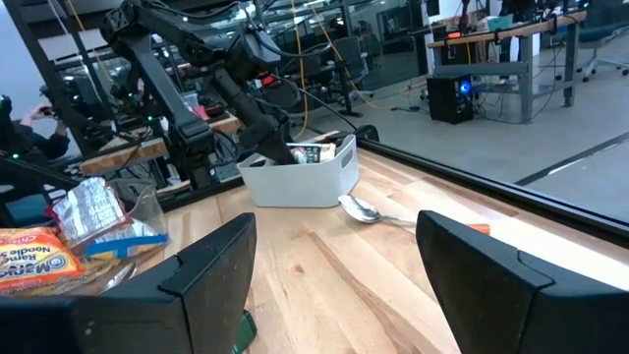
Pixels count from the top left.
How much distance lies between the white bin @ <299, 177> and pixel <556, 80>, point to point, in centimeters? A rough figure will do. ~394 centimeters
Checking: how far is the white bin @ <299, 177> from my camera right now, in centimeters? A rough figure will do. ~51 centimeters
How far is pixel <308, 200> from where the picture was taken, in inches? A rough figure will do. ~21 inches
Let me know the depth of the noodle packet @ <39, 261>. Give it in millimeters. ~412 millimeters
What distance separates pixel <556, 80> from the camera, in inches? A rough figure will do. ~130 inches
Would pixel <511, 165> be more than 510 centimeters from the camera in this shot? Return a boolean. false
